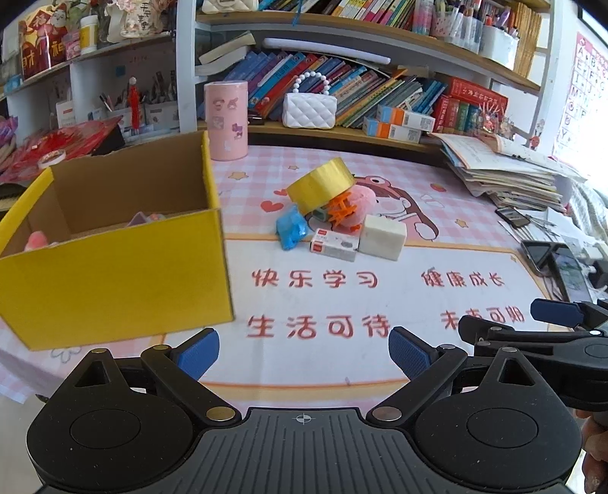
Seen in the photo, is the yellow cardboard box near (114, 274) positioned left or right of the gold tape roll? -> left
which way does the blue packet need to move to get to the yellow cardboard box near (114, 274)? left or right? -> left
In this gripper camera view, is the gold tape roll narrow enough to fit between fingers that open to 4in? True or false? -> True.
